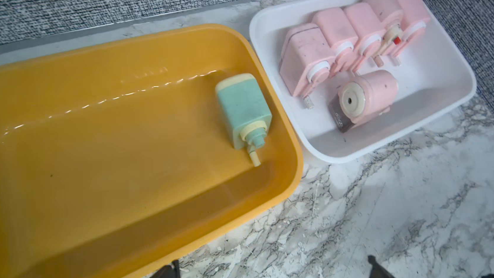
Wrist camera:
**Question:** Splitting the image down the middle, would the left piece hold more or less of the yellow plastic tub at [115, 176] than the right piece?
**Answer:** more

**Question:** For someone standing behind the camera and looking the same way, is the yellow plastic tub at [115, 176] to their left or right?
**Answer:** left

